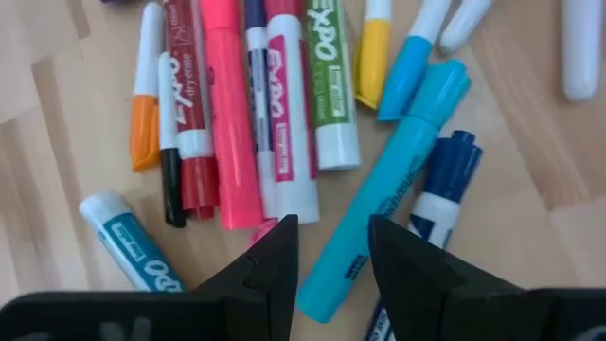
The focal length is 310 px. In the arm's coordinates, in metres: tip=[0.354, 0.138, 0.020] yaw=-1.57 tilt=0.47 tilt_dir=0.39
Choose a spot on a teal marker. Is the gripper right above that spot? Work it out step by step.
Teal marker: at (384, 189)
Spot straight below the gripper: (338, 220)
Offset right in the image: about 0.018 m
Offset up in the image: about 0.013 m
Image right, in the arm's axes = (cos(yaw), sin(yaw)) = (cos(-1.57), sin(-1.57)) = (0.001, -1.000)
Image up, in the arm's axes = (-sin(yaw), cos(yaw)) = (1.000, 0.001)
Move = offset right * image right + offset up * image up = 0.018 * (0.001, -1.000) + 0.013 * (1.000, 0.001) = (0.013, -0.018) m
Goal = tip + move = (0.354, 0.138) + (0.013, -0.018) = (0.367, 0.120) m
Length of the move = sqrt(0.013^2 + (-0.018)^2) = 0.022 m
Lined up (within 0.02 m)? 0.022 >= 0.02, so no
